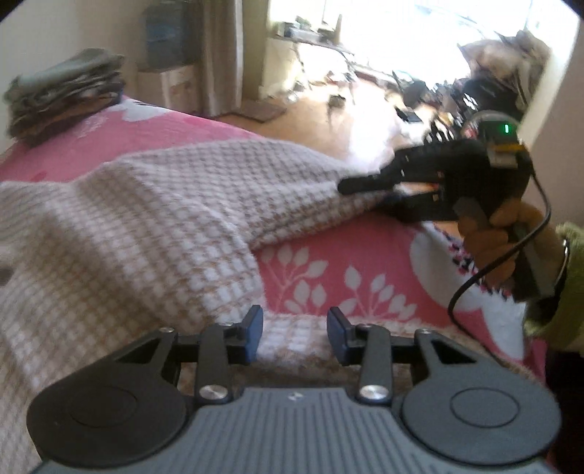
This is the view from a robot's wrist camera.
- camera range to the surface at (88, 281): 16.3 cm
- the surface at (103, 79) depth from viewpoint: 36.0 cm
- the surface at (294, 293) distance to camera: 19.8 cm
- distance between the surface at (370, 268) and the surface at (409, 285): 3.8 cm
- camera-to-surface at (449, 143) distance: 18.6 cm
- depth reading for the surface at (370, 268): 22.2 cm
